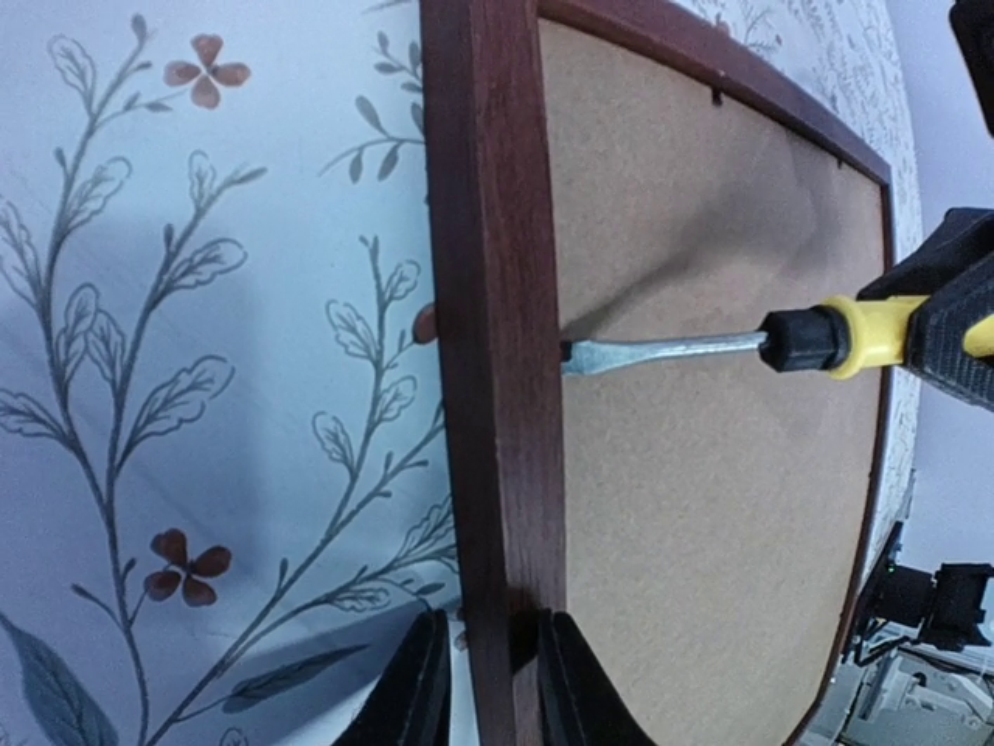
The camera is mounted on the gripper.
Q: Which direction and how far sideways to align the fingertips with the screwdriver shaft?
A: right by 17 millimeters
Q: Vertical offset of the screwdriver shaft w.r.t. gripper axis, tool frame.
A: up by 45 millimeters
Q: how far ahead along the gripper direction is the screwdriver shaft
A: 29 millimeters
